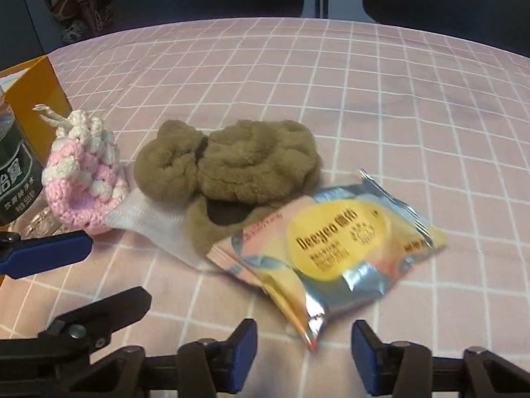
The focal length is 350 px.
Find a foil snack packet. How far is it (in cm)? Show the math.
Position in the image: (335, 249)
Endpoints: (292, 201), (369, 302)
Apparent size = √((369 − 292)² + (302 − 201)²) = 127 px
Physical size ≈ 7.8 cm
Depth = focal length × physical size / apparent size = 350 × 7.8 / 127 = 21.5 cm
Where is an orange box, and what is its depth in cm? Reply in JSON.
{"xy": [33, 82], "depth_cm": 21.6}
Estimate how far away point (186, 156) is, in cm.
21.5
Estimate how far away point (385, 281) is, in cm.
21.0
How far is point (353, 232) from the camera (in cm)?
21.5
